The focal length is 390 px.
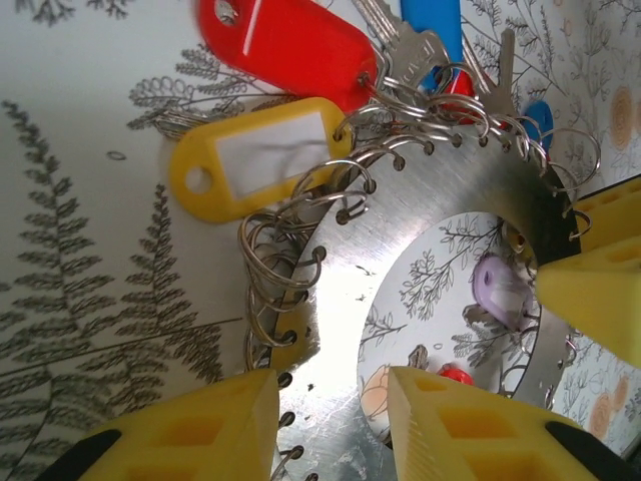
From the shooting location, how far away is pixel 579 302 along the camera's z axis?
0.441ft

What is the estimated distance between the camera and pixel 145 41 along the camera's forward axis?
7.9 centimetres

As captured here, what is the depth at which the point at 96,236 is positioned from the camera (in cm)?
7.7

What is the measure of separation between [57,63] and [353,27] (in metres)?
0.071

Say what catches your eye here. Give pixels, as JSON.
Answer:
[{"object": "keyring", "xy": [421, 190]}]

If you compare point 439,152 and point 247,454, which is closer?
point 247,454

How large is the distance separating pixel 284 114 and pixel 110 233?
47 millimetres

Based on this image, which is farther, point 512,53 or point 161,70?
point 512,53

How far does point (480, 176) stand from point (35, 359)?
132 millimetres

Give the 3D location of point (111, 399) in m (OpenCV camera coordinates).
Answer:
(-0.045, 0.033, 0.082)

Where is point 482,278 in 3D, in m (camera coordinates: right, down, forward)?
(0.066, 0.015, 0.161)

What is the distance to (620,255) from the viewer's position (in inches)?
5.12

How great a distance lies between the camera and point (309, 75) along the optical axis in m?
0.098

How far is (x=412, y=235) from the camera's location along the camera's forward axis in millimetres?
122

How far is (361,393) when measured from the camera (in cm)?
12.5

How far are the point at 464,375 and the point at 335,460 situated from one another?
6.8cm

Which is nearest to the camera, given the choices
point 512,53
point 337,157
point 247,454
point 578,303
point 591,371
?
point 247,454

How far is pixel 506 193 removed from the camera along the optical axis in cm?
14.2
